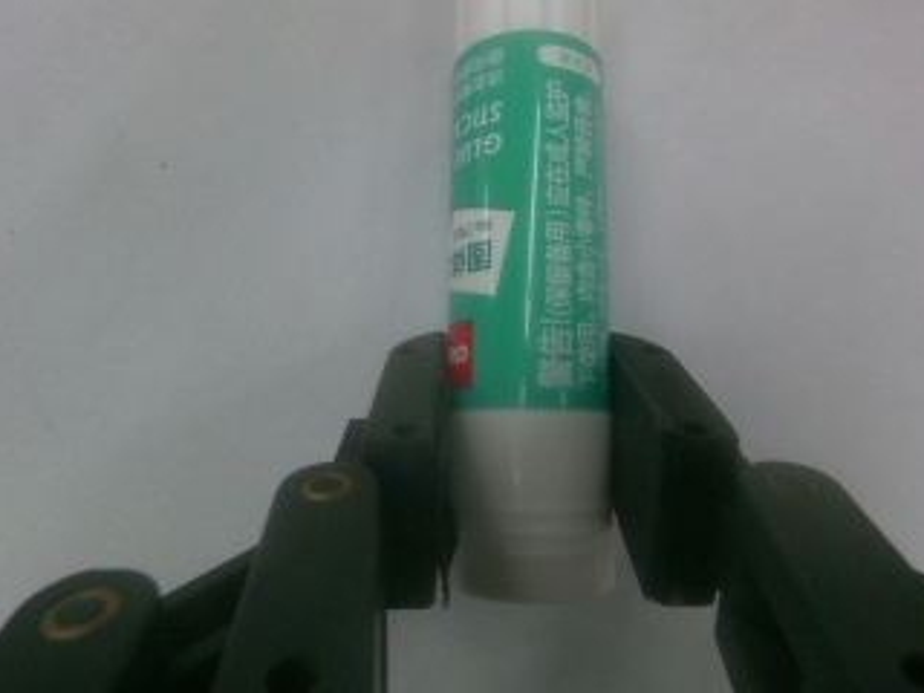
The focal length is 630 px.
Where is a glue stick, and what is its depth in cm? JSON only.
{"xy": [526, 267], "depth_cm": 9.0}
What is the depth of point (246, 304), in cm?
11.8
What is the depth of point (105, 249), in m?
0.12
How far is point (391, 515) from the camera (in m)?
0.07
